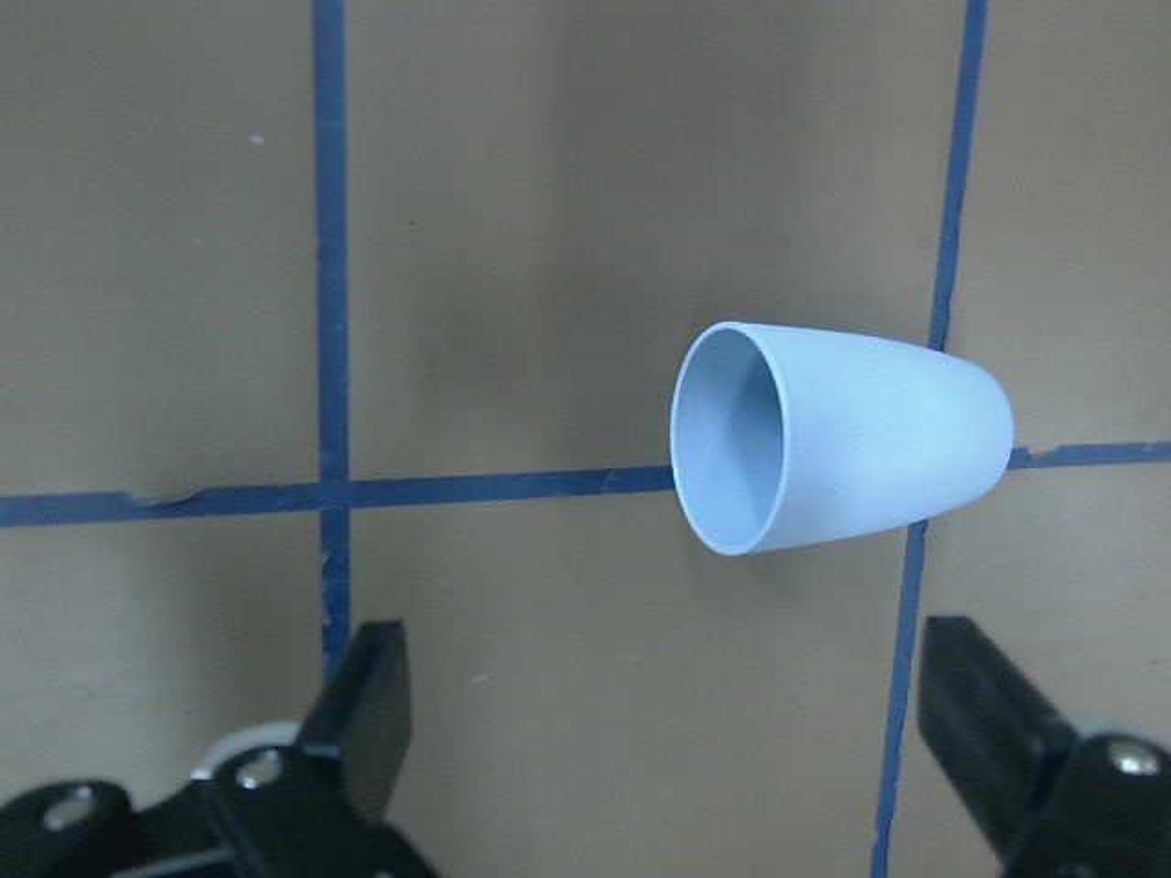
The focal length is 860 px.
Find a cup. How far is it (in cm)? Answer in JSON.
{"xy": [835, 439], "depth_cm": 25.6}
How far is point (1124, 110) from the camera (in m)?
0.354
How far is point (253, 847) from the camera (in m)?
0.086
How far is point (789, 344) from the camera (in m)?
0.264
